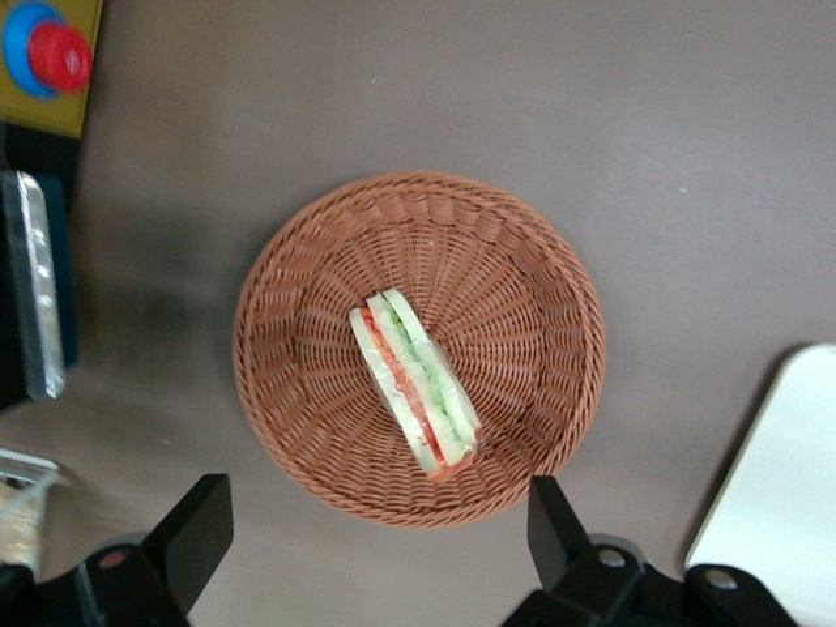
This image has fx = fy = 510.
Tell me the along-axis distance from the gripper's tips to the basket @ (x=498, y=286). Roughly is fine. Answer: 11 in
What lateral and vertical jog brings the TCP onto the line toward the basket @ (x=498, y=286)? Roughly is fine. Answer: Right by 3 in, then up by 1 in
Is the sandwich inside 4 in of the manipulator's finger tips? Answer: No
